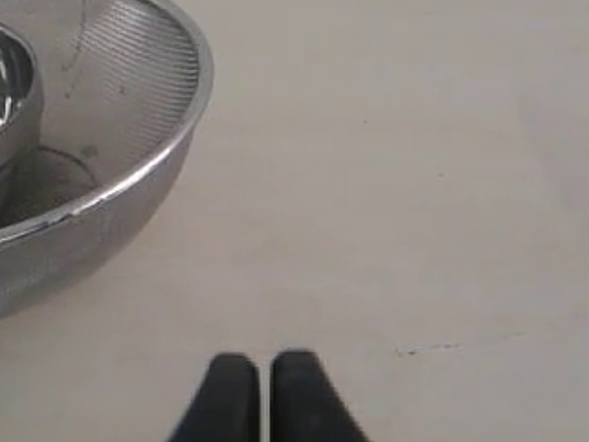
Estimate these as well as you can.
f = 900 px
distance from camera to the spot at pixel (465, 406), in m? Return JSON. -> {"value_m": 0.310}
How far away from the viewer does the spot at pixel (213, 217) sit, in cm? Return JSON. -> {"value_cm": 39.0}
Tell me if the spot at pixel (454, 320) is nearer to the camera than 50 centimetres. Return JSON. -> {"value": true}
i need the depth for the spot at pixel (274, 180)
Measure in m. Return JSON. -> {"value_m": 0.410}
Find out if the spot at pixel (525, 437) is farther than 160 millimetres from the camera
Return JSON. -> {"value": true}
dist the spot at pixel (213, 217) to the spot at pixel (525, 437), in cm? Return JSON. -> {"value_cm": 15.8}
